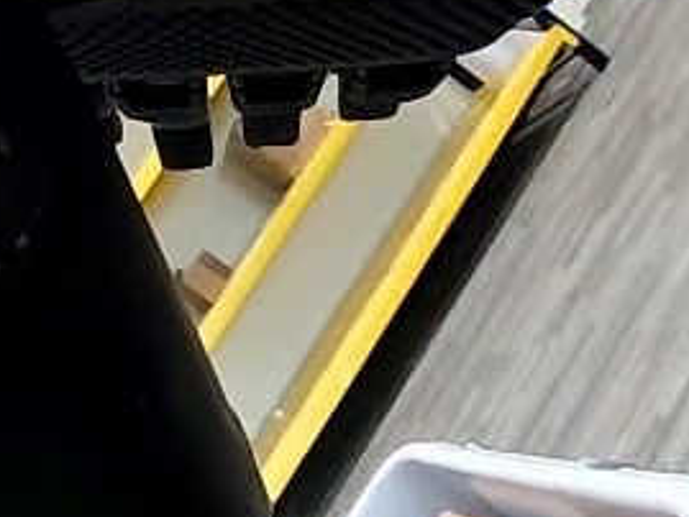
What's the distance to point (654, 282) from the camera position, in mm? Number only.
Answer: 1479
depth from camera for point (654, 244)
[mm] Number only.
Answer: 1571
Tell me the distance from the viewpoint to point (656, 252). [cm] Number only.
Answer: 154.7
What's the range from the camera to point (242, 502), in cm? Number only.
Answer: 7.0
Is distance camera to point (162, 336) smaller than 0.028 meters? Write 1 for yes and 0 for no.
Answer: 0
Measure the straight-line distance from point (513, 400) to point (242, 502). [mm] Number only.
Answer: 1607
